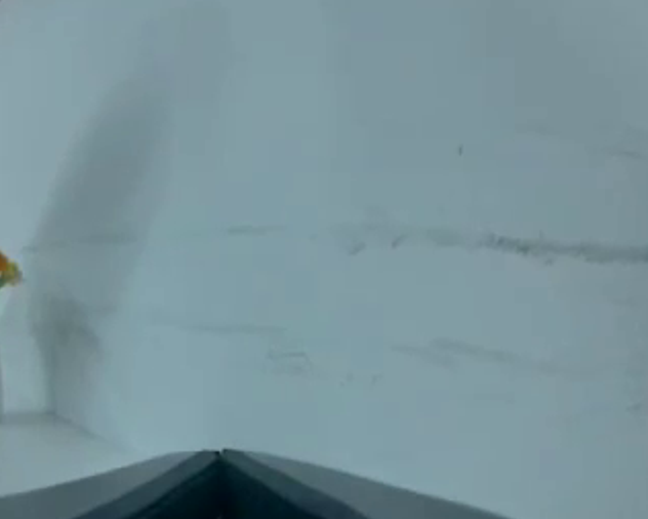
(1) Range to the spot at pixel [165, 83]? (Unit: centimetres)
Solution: 30 centimetres or so.
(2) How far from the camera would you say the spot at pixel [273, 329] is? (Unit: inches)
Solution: It's about 11 inches away.
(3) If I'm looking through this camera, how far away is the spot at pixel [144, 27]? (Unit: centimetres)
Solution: Maybe 31 centimetres.
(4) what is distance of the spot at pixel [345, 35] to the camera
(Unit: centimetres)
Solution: The camera is 26 centimetres from the spot at pixel [345, 35].
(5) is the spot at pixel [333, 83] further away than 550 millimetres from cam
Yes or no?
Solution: no
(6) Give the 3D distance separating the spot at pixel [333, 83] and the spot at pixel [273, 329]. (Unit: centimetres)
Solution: Close to 22 centimetres.
